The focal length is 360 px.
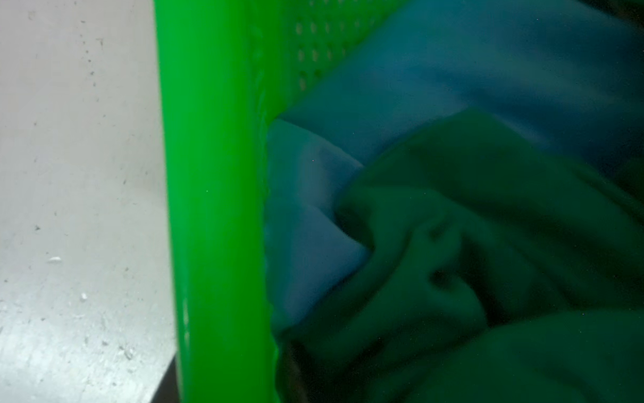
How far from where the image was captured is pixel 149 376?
0.523 ft

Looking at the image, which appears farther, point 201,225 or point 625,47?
point 625,47

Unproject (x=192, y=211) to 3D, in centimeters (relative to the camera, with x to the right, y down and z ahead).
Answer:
(-2.4, 0.2, 6.3)

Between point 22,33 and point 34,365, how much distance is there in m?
0.141

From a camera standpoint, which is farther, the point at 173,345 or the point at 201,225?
the point at 173,345

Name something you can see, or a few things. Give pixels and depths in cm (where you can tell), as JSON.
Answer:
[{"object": "dark green tee", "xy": [520, 261]}, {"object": "light blue tee", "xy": [492, 61], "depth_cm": 15.8}]

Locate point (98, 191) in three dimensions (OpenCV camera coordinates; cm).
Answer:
(-10.1, -0.3, 14.5)

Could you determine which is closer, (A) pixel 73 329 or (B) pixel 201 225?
(B) pixel 201 225

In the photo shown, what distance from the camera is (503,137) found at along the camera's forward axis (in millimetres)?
153

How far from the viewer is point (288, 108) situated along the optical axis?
155mm

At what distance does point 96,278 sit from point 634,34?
0.781 feet

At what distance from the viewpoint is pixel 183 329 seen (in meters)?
0.064

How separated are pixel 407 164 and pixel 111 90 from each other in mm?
130

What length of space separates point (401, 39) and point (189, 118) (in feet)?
0.385

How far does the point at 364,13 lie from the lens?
0.539 ft

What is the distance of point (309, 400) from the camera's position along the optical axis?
77 millimetres

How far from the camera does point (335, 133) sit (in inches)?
5.92

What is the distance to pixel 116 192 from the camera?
0.147 m
